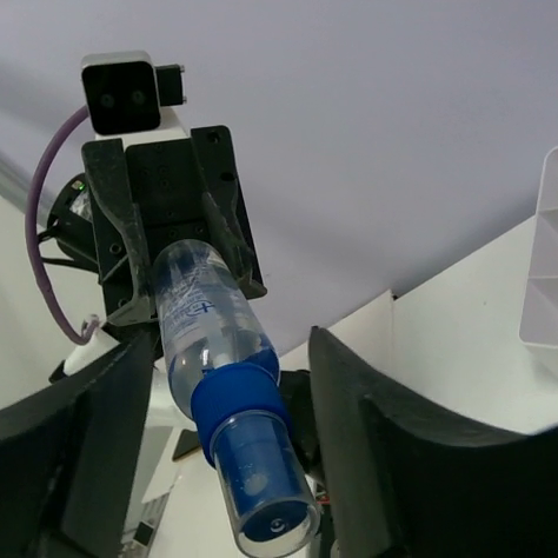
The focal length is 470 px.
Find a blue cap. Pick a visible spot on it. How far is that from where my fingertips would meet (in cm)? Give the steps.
Where the fingertips would meet: pixel (230, 339), depth ~ 14.9 cm
Blue cap: pixel (240, 386), depth ~ 10.8 cm
Forward = object depth - fingertip depth = 10.8 - 14.9 = -4.1 cm
Right of the fingertips ~ 0.4 cm
Down from the fingertips ~ 0.6 cm
Straight-line distance = sqrt(forward**2 + right**2 + down**2) = sqrt((-4.1)**2 + 0.4**2 + 0.6**2) = 4.2 cm
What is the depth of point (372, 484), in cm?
7.7
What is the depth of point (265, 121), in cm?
59.8
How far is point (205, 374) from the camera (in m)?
0.116
